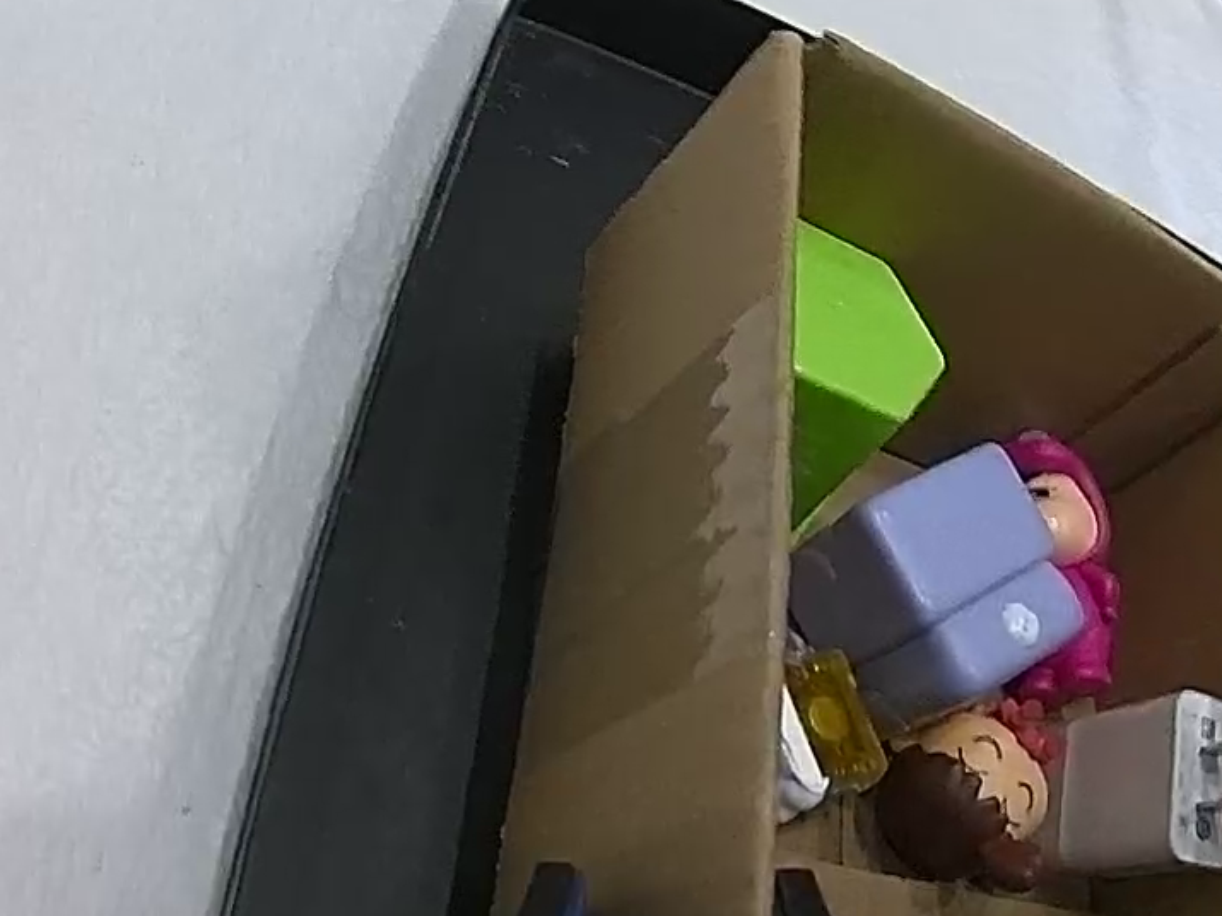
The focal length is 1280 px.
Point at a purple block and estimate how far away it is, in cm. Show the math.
Pixel: (925, 546)
Edges: (875, 496), (948, 616)
Apparent size = √((948 - 875)² + (616 - 496)²) = 140 px
True size ≈ 2.6 cm
Distance from the camera = focal length · true size / apparent size = 1280 · 2.6 / 140 = 23.8 cm
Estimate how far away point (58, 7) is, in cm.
26.7
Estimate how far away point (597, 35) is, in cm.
33.9
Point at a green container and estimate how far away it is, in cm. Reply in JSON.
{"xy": [867, 361], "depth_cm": 23.6}
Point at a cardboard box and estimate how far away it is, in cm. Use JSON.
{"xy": [1067, 306], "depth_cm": 26.1}
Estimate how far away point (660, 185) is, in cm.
22.5
